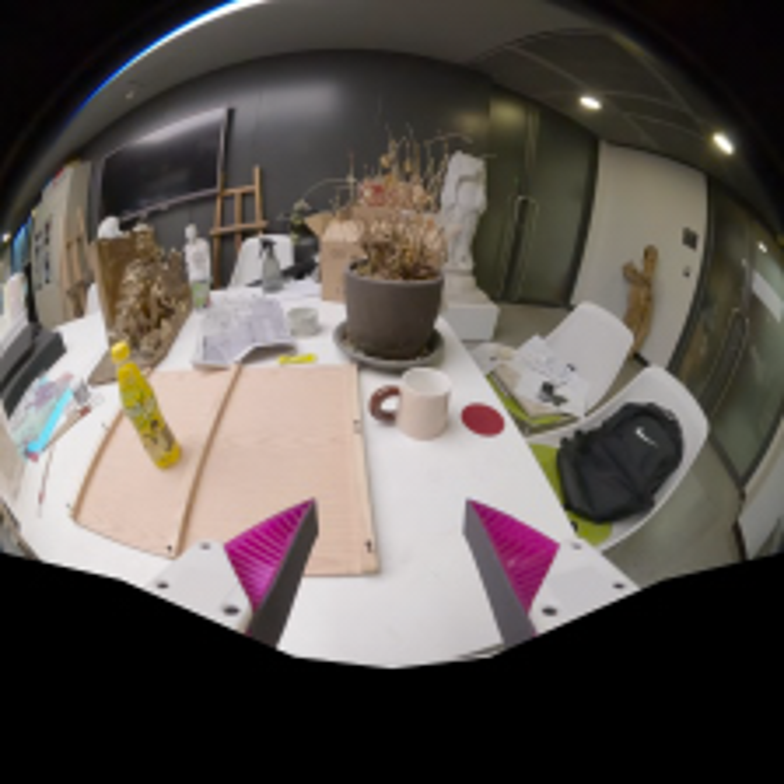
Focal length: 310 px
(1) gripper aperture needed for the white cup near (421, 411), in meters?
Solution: 0.11
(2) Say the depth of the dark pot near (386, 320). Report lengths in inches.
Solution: 25
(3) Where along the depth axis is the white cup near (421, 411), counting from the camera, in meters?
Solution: 0.50
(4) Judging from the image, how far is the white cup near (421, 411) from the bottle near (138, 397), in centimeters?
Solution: 45
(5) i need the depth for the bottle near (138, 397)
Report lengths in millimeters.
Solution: 326
